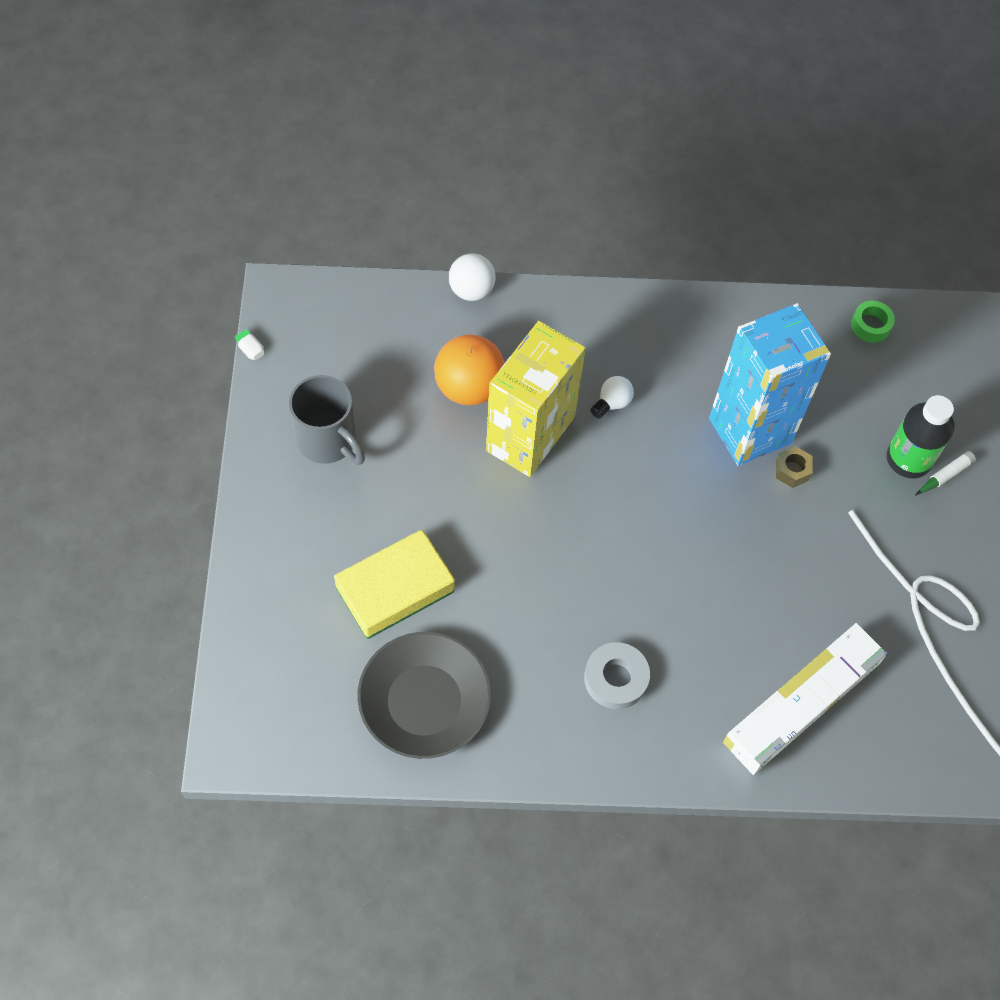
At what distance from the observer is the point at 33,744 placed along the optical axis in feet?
8.22

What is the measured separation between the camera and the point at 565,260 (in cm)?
298.8

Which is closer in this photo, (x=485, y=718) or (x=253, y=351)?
(x=485, y=718)

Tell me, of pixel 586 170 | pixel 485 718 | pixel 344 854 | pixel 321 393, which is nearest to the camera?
pixel 485 718

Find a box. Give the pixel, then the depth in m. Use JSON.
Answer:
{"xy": [534, 398], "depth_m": 1.568}

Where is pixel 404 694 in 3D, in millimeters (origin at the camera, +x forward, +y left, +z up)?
(1574, 102, -208)

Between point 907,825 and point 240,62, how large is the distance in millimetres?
2074

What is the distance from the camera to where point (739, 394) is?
64.22 inches

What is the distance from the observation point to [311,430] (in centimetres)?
163.1

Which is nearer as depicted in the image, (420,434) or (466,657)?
(466,657)

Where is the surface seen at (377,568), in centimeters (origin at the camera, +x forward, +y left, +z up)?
(160.6, 13.4, -7.5)

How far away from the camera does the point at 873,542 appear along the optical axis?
167.0 cm

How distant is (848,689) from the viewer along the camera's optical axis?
1.57m

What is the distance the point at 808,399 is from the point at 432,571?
0.46 meters

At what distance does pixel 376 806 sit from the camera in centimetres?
247.9

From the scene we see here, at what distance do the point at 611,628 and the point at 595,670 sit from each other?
0.06 meters

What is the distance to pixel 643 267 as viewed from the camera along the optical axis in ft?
9.80

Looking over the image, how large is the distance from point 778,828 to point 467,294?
1.19 m
